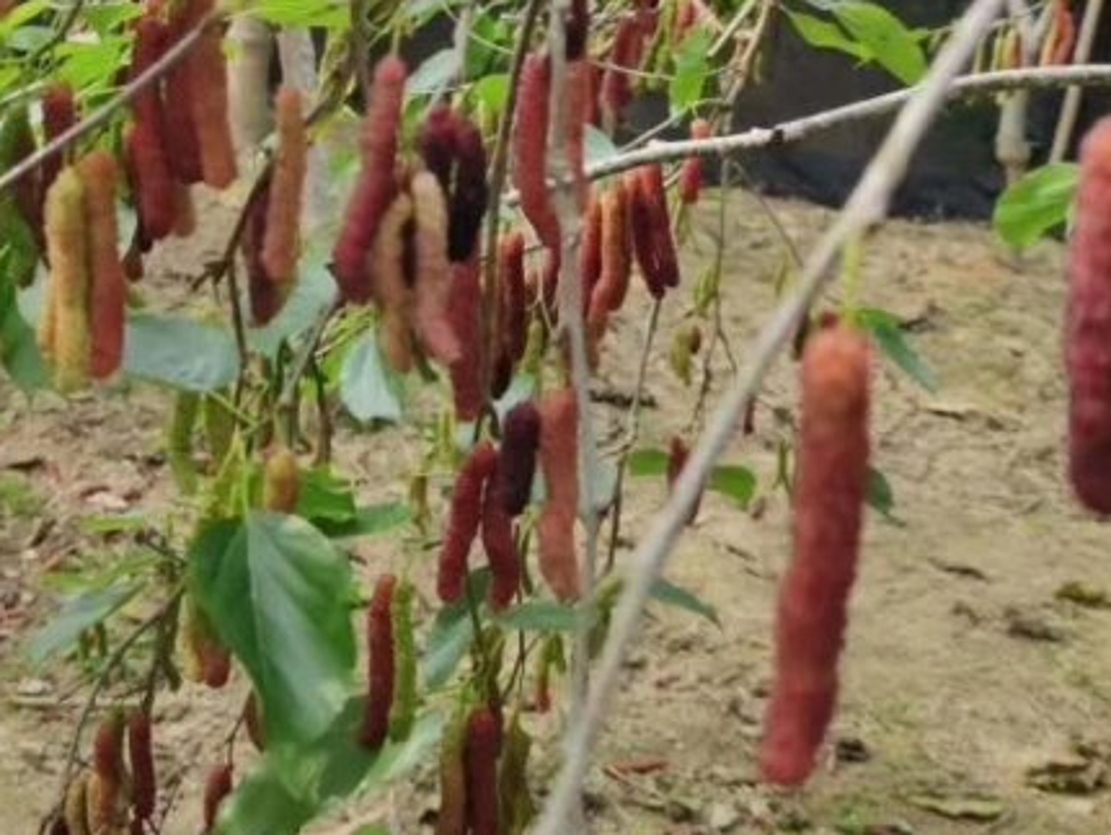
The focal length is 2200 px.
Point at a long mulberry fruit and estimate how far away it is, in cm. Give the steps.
Location: (820, 551)
Edge pixels: (789, 787), (843, 324)
Size in pixels = sqrt((843 - 789)^2 + (787 - 324)^2) = 466 px
Physical size ≈ 9.0 cm
Distance from the camera = focal length * physical size / size in pixels = 2200 * 9.0 / 466 = 42.5 cm
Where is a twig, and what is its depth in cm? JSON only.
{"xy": [817, 275], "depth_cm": 37.5}
